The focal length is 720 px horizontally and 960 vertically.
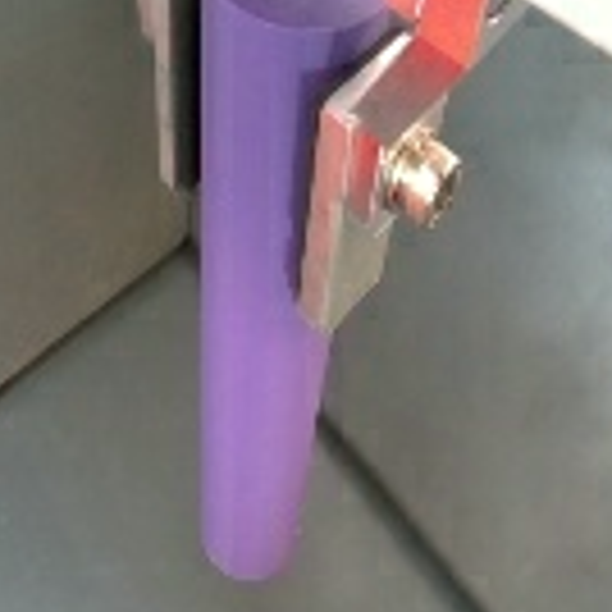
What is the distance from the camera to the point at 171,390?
14.00 inches

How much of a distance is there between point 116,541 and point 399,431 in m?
0.136

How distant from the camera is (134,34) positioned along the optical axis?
365 millimetres

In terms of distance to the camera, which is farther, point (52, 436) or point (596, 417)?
point (52, 436)

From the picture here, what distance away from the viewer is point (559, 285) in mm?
318

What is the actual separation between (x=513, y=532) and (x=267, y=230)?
8.43 inches

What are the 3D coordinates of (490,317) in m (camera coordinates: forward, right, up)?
(0.328, 0.081, -0.004)

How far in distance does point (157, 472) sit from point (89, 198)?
0.110 m

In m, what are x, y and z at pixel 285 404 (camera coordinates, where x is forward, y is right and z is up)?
(0.181, -0.005, -0.019)

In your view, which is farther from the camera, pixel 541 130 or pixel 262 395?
pixel 541 130

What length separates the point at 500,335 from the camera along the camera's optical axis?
1.069 ft

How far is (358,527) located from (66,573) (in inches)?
5.35

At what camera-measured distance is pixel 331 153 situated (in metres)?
0.121

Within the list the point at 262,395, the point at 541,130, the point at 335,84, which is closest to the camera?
the point at 335,84

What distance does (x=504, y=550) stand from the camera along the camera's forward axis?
12.53 inches

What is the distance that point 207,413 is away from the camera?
19.6 centimetres

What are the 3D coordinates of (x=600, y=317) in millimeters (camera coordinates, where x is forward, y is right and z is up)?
(312, 121, -4)

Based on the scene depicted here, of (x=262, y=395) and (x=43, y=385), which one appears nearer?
(x=262, y=395)

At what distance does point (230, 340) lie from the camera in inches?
6.66

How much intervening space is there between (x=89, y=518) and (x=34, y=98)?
152mm

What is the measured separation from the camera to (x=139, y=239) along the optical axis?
1.233ft

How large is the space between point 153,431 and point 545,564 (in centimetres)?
18.2

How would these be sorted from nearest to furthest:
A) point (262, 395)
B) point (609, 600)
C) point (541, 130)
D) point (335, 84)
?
1. point (335, 84)
2. point (262, 395)
3. point (609, 600)
4. point (541, 130)
